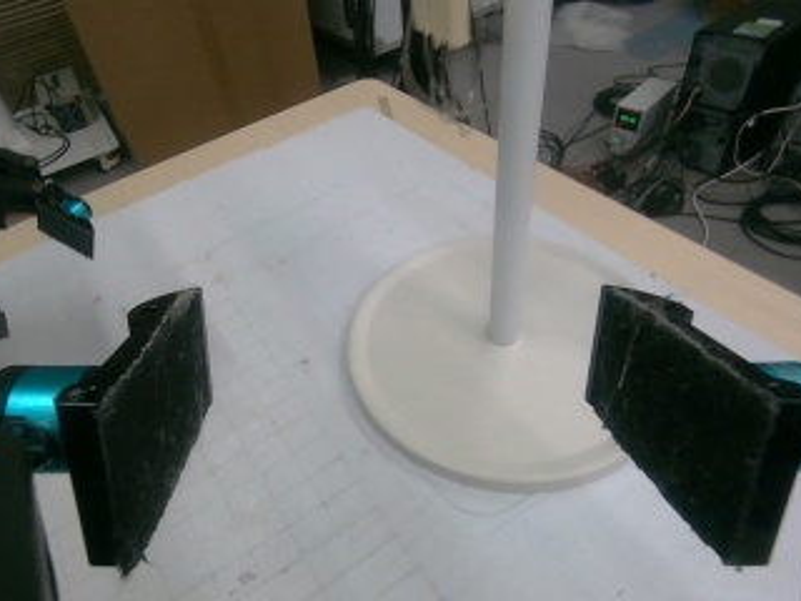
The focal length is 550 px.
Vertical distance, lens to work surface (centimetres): 29.6
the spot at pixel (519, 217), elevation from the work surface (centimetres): 11.3
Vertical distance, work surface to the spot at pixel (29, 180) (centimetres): 15.0
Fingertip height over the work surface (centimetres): 21.2
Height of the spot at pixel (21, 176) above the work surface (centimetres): 15.2
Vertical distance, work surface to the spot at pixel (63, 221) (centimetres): 13.1
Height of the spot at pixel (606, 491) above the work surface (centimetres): 0.0
